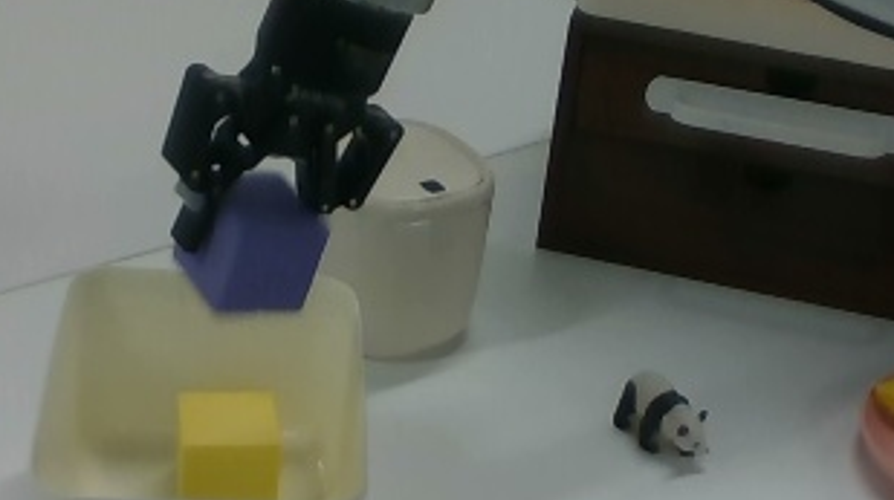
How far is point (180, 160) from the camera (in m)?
0.96
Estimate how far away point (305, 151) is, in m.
0.99
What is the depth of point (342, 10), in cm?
92.6
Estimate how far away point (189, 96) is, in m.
0.95
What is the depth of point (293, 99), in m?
0.97
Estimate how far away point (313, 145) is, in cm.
99.4
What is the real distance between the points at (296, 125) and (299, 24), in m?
0.06
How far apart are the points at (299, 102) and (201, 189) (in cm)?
7.3
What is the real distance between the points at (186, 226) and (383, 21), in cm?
16.0
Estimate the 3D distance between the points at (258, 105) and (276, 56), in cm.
3.0
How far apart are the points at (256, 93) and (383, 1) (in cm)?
8.5
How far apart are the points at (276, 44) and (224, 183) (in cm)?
8.4
